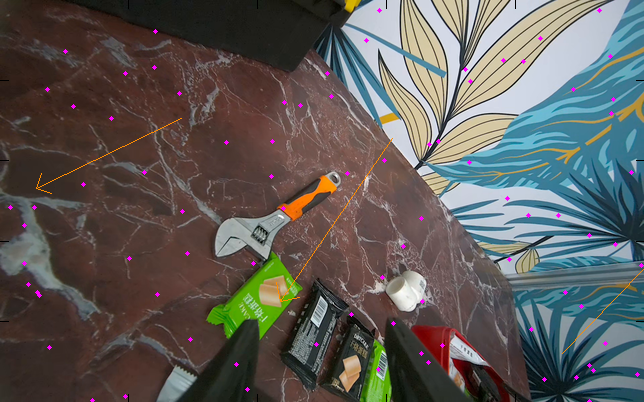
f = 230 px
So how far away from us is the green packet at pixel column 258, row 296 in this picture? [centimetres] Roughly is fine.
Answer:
About 21 cm
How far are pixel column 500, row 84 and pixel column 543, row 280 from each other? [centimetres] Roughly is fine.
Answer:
About 62 cm
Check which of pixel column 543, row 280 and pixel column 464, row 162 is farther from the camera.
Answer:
Pixel column 543, row 280
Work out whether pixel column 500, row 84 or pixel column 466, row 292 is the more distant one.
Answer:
Pixel column 466, row 292
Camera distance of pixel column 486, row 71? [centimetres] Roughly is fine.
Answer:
About 39 cm
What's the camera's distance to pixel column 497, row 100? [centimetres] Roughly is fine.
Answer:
About 42 cm
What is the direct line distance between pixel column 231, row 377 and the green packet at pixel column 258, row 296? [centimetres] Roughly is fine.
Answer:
About 15 cm
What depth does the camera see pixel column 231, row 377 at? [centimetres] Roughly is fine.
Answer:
About 7 cm
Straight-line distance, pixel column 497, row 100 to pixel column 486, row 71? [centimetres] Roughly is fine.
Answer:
About 6 cm
